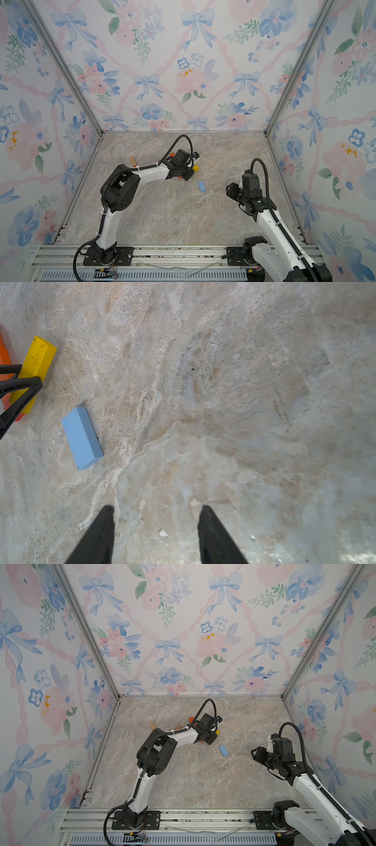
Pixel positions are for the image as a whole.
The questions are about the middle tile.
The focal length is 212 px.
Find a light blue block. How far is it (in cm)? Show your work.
Pixel: (82, 438)
Edges: (72, 410), (91, 465)
Span in pixels = sqrt((91 - 72)^2 + (465 - 410)^2) = 58 px
True span ≈ 6.3 cm
Distance = focal length * true span / span in pixels = 212 * 6.3 / 58 = 23.0 cm
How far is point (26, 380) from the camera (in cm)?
25.2
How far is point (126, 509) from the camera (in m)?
0.217
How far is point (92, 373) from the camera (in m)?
0.258
